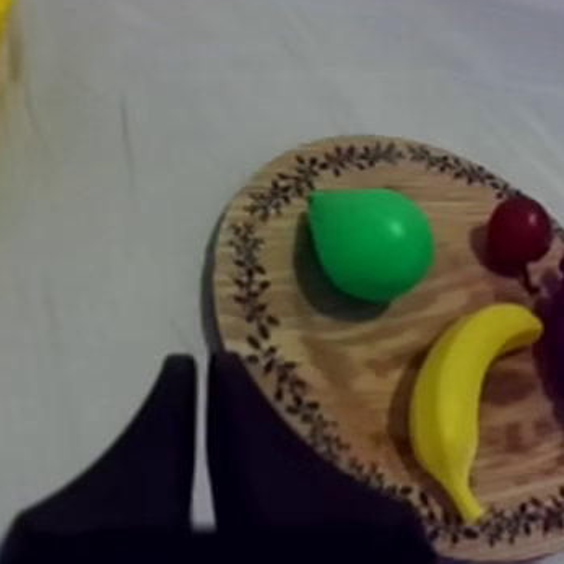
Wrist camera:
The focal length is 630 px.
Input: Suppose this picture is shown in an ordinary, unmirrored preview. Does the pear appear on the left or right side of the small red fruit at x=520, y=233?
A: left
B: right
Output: A
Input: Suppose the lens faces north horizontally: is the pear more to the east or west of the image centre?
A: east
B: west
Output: A
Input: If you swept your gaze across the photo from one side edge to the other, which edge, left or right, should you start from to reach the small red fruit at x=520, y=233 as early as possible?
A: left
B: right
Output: B
